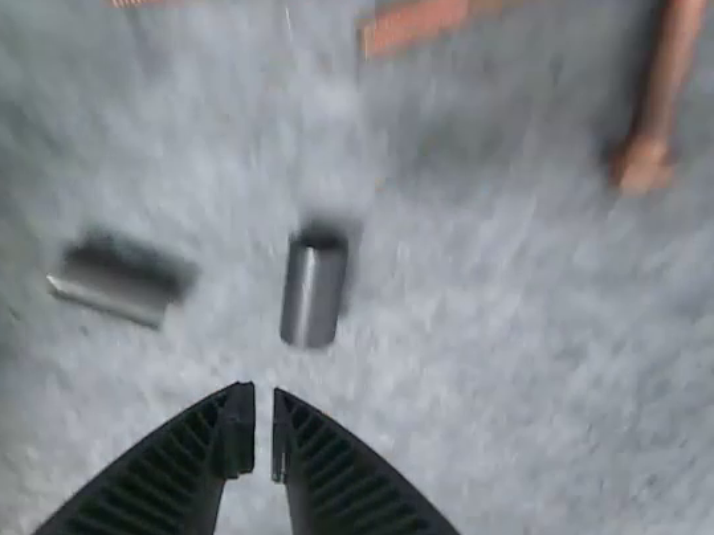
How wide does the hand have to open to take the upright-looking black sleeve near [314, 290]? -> Looks like 1.8 centimeters.
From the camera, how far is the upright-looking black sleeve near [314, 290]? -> 17.5 centimeters, roughly.
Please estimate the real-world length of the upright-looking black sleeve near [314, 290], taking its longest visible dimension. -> around 4.0 centimeters
